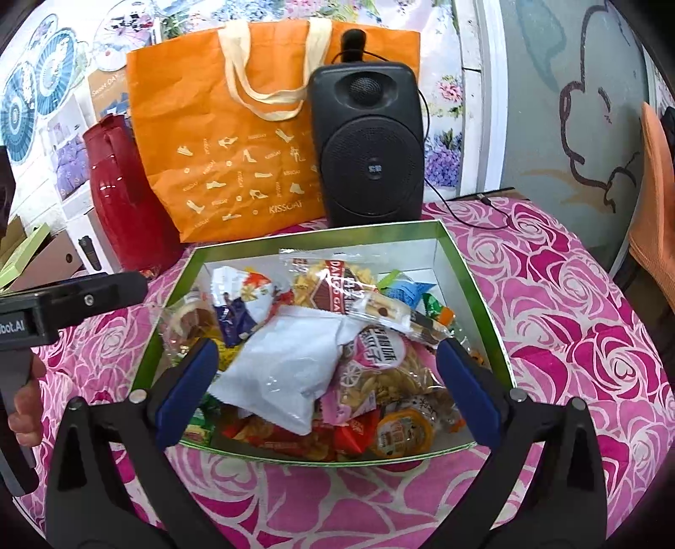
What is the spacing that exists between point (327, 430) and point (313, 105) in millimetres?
288

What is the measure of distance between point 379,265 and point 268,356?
17.9 centimetres

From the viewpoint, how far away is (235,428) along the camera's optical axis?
0.137 metres

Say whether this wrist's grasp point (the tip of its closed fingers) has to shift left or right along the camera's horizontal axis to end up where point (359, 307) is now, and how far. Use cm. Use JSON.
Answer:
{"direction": "right", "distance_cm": 2.0}

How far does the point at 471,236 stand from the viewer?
32.6 cm

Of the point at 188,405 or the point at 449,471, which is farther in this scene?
the point at 449,471

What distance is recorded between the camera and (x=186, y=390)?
0.074 metres

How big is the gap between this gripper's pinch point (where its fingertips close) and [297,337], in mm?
38

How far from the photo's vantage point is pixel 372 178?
27.4 cm

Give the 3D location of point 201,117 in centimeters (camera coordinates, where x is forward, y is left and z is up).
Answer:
(28.2, 16.9, 20.2)

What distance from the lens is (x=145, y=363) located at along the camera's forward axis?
0.565ft

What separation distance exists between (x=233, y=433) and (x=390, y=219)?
27.3 centimetres

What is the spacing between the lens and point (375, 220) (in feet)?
1.001

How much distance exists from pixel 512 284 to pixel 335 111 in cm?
28.0

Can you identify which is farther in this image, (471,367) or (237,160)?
(237,160)

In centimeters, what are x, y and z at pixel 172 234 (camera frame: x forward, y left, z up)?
(40.9, 27.7, 5.8)

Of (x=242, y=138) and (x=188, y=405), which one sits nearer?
(x=188, y=405)

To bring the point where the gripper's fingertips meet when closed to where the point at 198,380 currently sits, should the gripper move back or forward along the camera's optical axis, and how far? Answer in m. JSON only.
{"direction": "back", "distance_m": 0.045}

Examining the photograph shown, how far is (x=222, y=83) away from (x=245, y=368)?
336 mm

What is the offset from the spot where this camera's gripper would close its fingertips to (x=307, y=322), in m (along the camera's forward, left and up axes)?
(0.043, 0.013, -0.001)

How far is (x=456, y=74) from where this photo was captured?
29.9cm

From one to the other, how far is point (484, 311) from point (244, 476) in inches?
8.87

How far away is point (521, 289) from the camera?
0.795 ft

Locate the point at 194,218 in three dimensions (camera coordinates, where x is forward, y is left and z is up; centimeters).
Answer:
(34.5, 19.4, 7.1)

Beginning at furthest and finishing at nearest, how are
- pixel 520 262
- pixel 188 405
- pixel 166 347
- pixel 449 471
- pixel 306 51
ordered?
pixel 520 262 > pixel 306 51 > pixel 166 347 > pixel 449 471 > pixel 188 405

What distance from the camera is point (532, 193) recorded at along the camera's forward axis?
41.2cm

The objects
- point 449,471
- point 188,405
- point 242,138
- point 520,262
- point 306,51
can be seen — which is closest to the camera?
point 188,405
